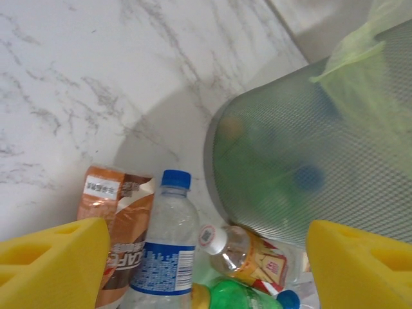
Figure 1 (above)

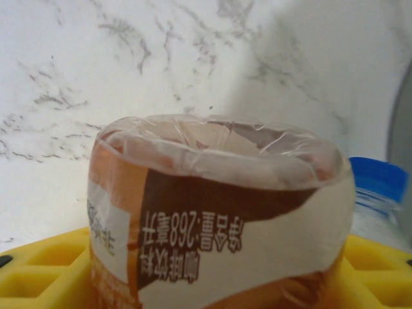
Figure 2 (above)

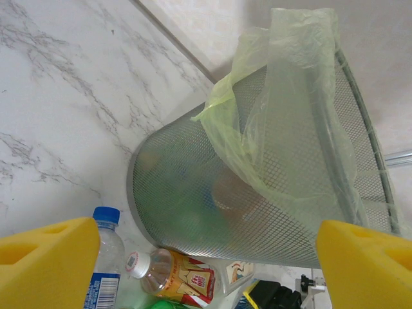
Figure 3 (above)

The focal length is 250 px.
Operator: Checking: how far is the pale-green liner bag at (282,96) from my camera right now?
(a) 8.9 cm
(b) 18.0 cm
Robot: b
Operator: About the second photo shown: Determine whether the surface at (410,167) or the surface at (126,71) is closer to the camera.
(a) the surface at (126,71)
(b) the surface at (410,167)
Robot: a
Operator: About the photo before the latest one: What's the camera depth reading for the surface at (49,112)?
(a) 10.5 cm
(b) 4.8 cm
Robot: a
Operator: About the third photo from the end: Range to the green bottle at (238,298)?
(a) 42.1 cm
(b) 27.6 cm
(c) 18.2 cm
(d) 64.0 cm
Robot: b
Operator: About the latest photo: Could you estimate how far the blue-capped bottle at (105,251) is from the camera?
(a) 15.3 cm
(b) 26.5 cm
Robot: b
